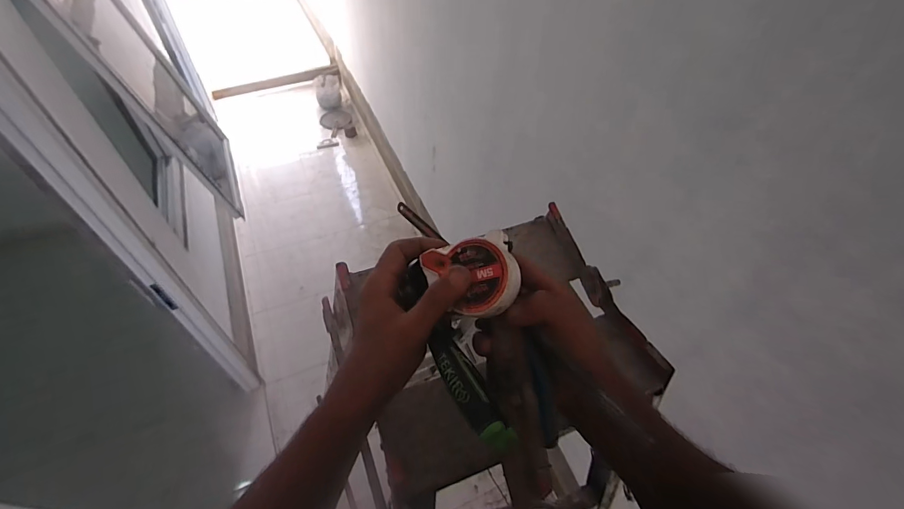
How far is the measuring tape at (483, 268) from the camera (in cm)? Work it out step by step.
Edge pixels: (428, 285), (516, 259)
True size ≈ 7.5 cm
Apparent size = √((516 - 428)² + (285 - 259)²) = 92 px
Focal length ≈ 400 px
Distance = focal length × true size / apparent size = 400 × 7.5 / 92 = 32.6 cm
